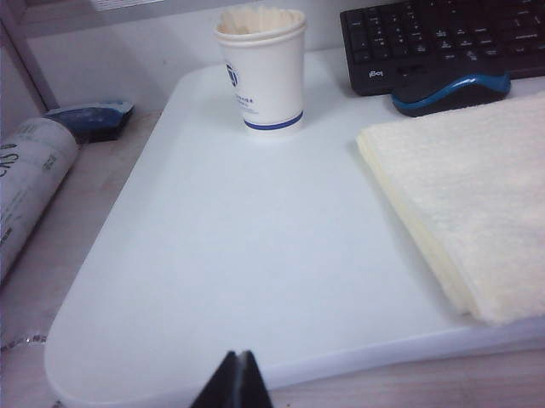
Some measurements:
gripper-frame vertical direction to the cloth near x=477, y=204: down
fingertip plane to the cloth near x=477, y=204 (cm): 12.5
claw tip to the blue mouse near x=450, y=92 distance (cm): 30.1
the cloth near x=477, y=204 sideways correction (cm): 11.7 right
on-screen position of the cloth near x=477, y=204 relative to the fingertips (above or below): above
